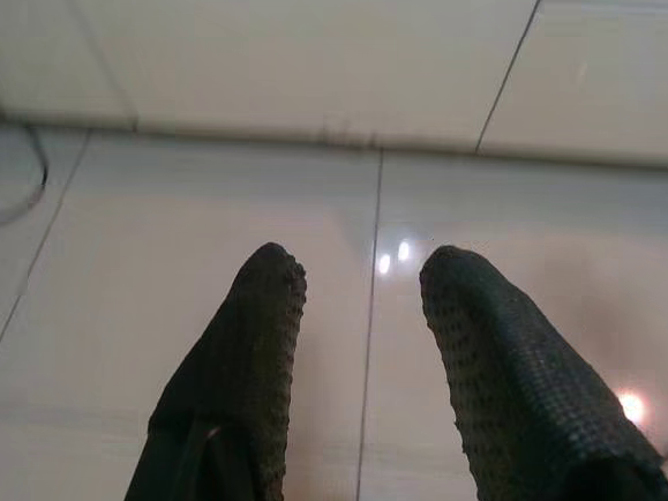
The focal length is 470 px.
**Question:** What's the range from the camera to pixel (111, 73)? In centimetres, please. Don't use digits.
**Answer:** Seventy-two centimetres.

**Question:** How far off is pixel (345, 322) from whoever took this picture? In centimetres, please. Don't use digits.
**Answer:** Seventy-six centimetres.

**Question:** Find the distance between pixel (8, 188) and the camera. In centimetres, please. Don't use digits.
**Answer:** Eighty-eight centimetres.

